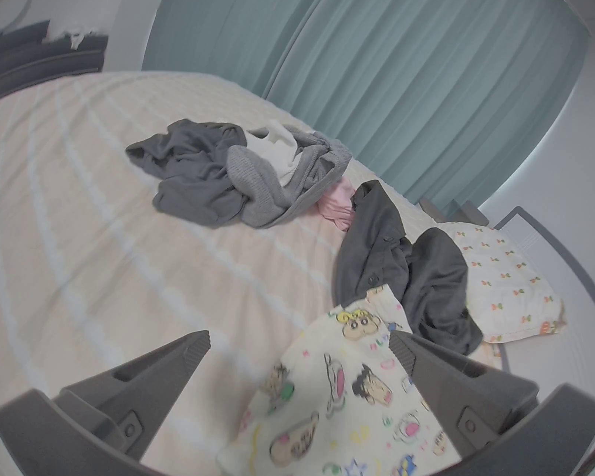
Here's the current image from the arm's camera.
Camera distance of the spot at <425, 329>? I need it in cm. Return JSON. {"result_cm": 22}
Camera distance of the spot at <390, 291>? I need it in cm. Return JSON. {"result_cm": 19}
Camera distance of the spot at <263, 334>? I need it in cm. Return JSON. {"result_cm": 18}
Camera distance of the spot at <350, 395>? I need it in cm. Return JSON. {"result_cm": 17}
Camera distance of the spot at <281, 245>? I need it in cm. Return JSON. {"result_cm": 28}
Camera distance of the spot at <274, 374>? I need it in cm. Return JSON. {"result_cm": 15}
